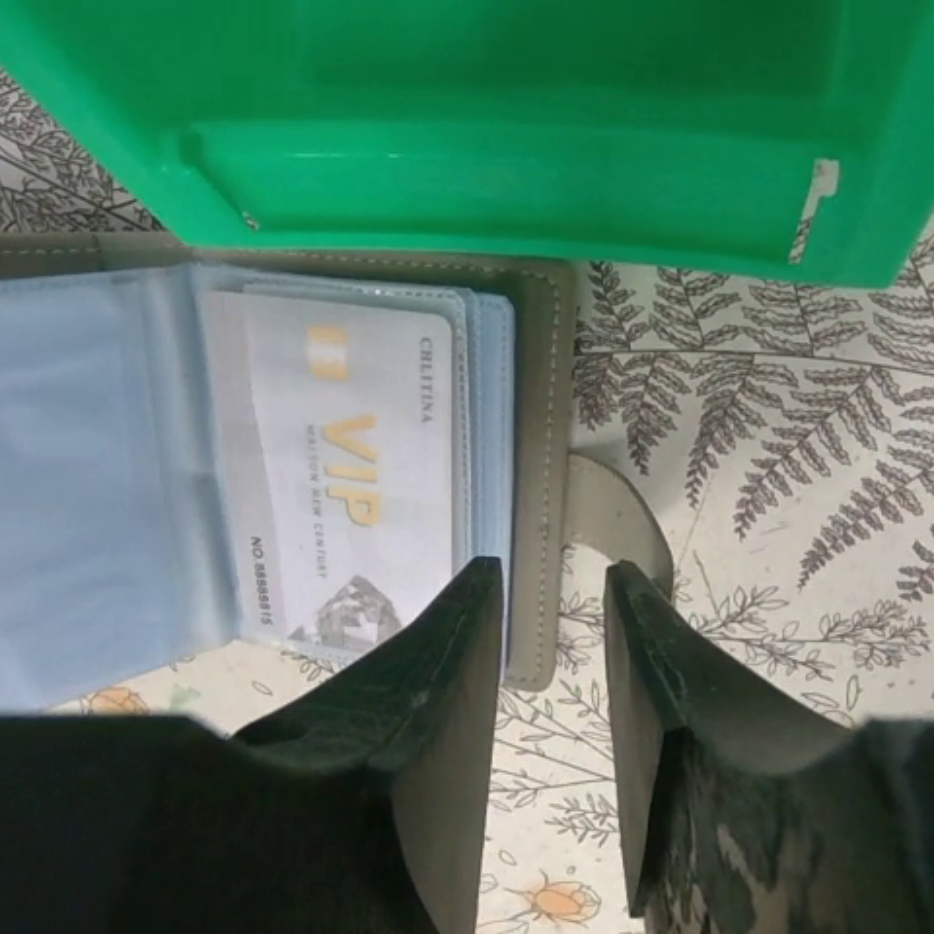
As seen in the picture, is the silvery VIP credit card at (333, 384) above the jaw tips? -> yes
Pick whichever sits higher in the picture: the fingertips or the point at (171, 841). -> the fingertips
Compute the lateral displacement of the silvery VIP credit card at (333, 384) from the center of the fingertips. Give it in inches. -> 1.8 left
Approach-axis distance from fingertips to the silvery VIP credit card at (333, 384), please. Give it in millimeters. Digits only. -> 44
